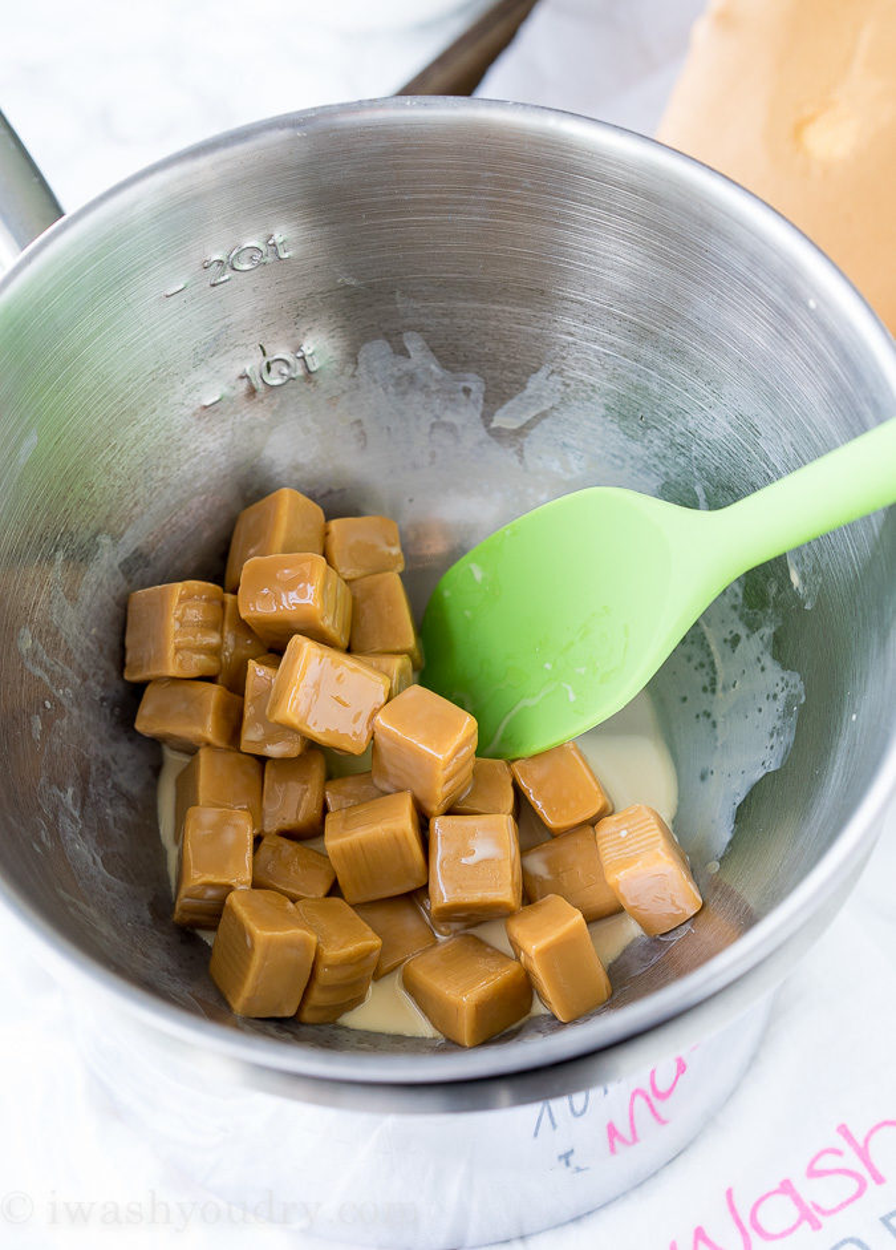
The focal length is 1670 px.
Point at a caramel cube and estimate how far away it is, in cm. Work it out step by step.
Location: (424, 748)
Opposite edges: (408, 687), (444, 810)
Apparent size = sqrt((444 - 408)^2 + (810 - 687)^2) = 128 px
True size ≈ 2.8 cm
Depth = focal length * true size / apparent size = 1670 * 2.8 / 128 = 36.5 cm
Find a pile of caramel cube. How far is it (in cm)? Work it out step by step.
Location: (384, 820)
Opposite edges: (165, 585), (579, 1015)
Apparent size = sqrt((579 - 165)^2 + (1015 - 585)^2) = 597 px
True size ≈ 13.1 cm
Depth = focal length * true size / apparent size = 1670 * 13.1 / 597 = 36.6 cm
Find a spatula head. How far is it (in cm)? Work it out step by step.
Location: (562, 615)
Opposite edges: (453, 700), (694, 512)
Apparent size = sqrt((694 - 453)^2 + (700 - 512)^2) = 306 px
True size ≈ 7.0 cm
Depth = focal length * true size / apparent size = 1670 * 7.0 / 306 = 38.2 cm
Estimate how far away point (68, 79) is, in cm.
50.5
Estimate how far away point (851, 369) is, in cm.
33.3
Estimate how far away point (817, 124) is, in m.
0.423
